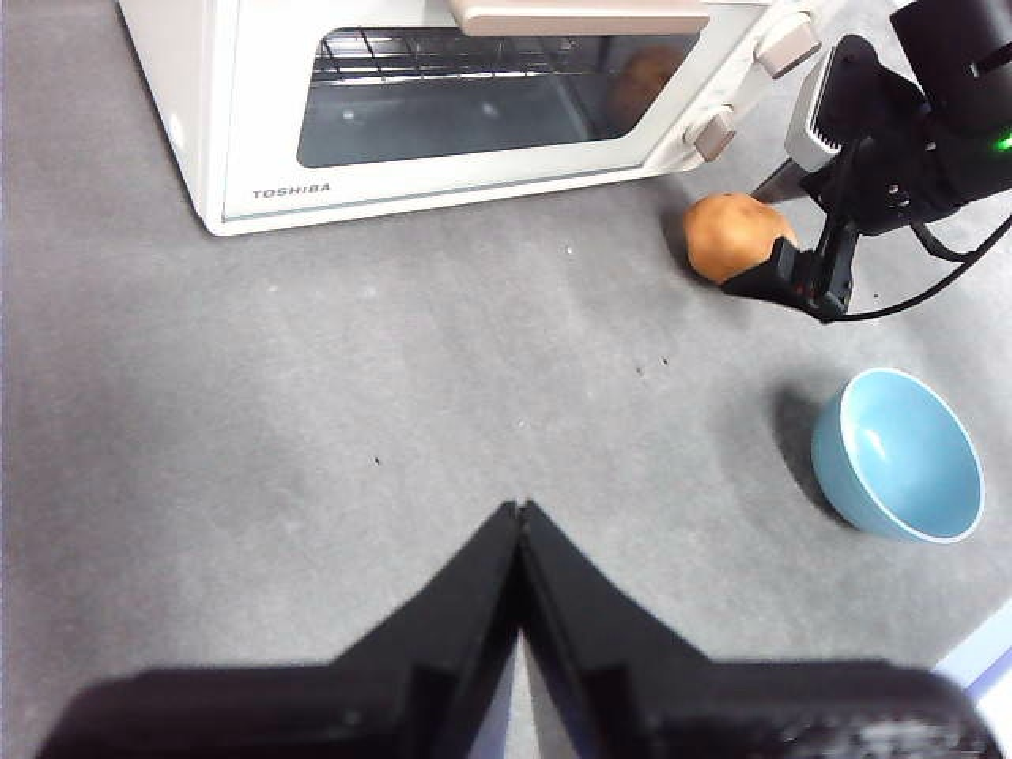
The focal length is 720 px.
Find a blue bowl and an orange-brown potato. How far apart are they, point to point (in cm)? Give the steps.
Blue bowl: at (897, 456), depth ≈ 52.1 cm
Orange-brown potato: at (731, 236), depth ≈ 50.1 cm
Gap across the image ≈ 19.9 cm
Depth gap = 52.1 - 50.1 = 2.0 cm
Straight-line distance = √(gap across the image² + depth gap²) = √(19.9² + 2.0²) = 20.0 cm
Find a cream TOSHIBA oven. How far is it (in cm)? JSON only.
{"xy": [445, 111], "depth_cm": 46.8}
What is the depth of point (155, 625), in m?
0.315
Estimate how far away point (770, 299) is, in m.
0.493
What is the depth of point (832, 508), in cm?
49.8
